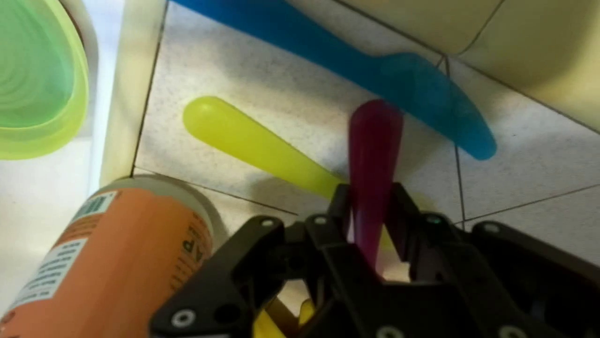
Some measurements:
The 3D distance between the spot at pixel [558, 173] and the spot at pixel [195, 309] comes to 0.20 metres.
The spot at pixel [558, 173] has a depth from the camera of 0.19 metres.
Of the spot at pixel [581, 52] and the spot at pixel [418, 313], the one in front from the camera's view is the spot at pixel [418, 313].
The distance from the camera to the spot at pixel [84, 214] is 0.15 metres.
